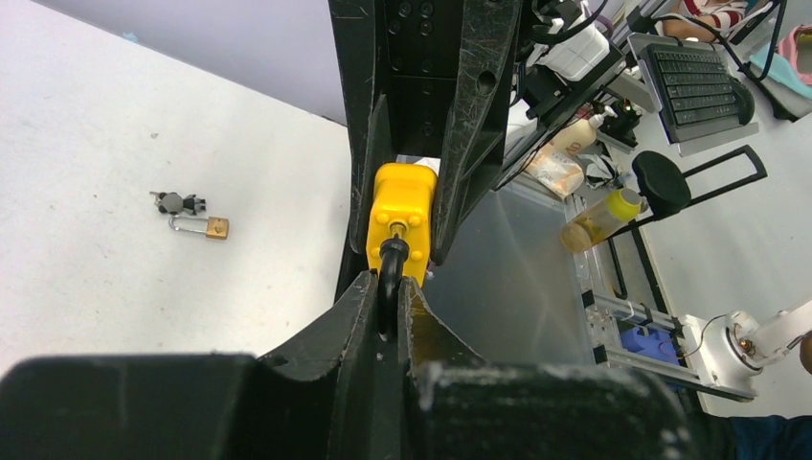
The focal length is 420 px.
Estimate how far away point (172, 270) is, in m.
0.53
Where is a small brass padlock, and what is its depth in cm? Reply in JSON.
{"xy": [215, 230], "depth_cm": 57.3}
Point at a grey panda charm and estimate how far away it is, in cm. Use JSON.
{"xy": [170, 203], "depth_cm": 55.9}
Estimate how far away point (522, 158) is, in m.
0.84
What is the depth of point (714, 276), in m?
2.12
